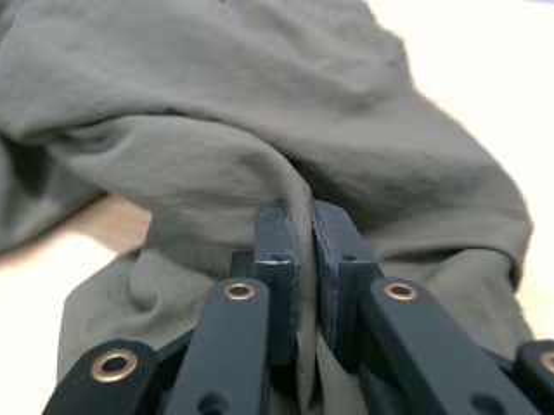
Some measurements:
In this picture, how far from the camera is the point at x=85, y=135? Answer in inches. Approx. 5.6 inches
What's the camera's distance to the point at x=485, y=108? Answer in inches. Approx. 9.8 inches
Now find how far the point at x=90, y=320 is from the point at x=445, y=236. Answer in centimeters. Approx. 12.9 centimeters
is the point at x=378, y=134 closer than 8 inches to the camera Yep
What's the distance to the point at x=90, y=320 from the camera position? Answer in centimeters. Approx. 13.7 centimeters
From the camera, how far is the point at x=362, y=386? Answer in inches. Approx. 3.0 inches
